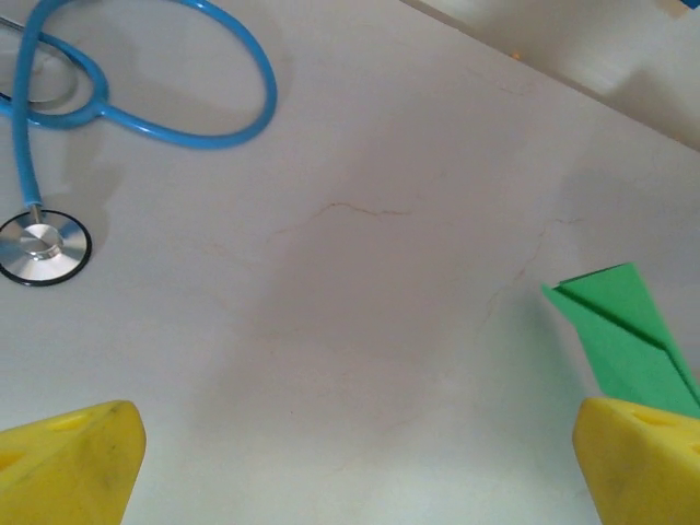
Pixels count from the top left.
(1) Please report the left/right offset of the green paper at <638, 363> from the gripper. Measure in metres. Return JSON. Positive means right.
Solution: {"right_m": 0.195}
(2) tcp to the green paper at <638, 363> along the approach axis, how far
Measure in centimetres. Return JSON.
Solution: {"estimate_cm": 16.6}
